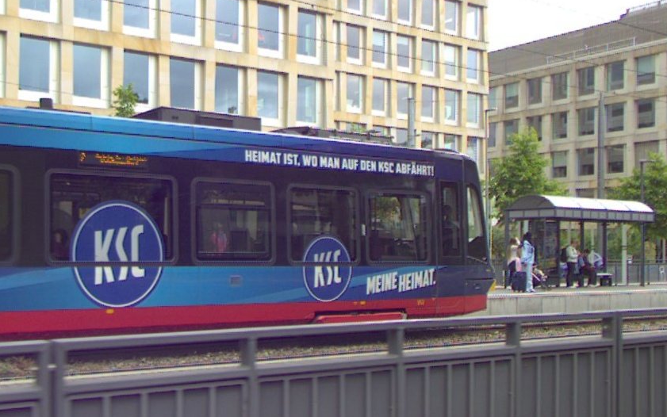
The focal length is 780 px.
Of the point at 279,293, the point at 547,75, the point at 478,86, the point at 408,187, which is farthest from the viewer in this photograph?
the point at 547,75

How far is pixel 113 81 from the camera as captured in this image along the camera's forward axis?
124 ft

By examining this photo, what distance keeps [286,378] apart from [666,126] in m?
75.0

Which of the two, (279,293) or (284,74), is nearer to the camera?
(279,293)

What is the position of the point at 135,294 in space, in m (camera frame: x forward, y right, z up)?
(10.84, -2.81, -1.18)

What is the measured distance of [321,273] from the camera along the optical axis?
13.2m

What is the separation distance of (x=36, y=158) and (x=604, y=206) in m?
22.5

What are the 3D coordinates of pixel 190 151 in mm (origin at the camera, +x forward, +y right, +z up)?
(11629, -2144, 833)

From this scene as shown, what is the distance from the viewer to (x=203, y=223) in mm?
11578

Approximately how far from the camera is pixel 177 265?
11.3 m

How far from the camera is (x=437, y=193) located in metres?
15.1

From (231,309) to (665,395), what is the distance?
325 inches

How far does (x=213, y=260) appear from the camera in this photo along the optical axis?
1190 centimetres

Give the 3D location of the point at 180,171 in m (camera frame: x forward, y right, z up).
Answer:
(11.53, -2.29, 0.54)

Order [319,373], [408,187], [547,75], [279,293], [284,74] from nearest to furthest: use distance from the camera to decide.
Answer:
[319,373] → [279,293] → [408,187] → [284,74] → [547,75]

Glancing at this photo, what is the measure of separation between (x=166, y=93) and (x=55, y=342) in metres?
29.2

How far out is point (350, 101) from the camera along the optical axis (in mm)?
63626

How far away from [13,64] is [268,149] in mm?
26273

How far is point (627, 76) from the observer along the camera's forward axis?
3092 inches

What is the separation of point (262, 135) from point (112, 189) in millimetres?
2913

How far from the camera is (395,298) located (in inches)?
563

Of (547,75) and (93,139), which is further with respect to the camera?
(547,75)

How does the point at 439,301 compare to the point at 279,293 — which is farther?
the point at 439,301
